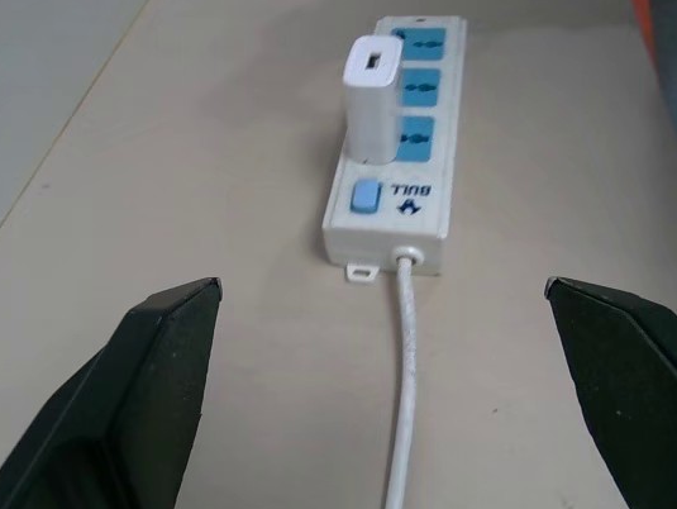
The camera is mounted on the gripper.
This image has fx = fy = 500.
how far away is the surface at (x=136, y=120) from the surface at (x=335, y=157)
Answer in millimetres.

Around 141mm.

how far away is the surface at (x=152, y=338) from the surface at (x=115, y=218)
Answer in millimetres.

Around 234mm.

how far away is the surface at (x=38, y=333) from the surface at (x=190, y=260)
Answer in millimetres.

Around 82mm.

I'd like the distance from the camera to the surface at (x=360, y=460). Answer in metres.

Around 0.196m.

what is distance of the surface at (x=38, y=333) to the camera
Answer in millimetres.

Around 243mm.

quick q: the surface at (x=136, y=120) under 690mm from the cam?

Yep.

